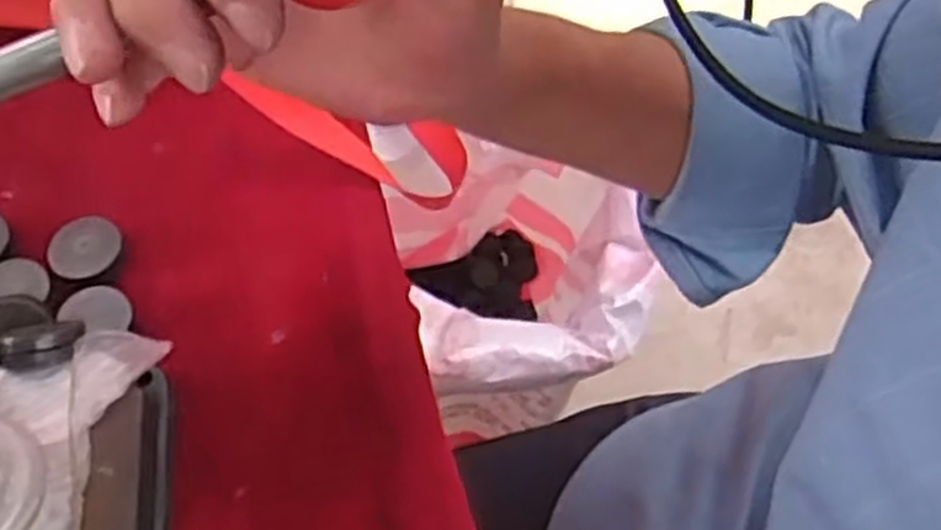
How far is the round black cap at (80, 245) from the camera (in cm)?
44.1
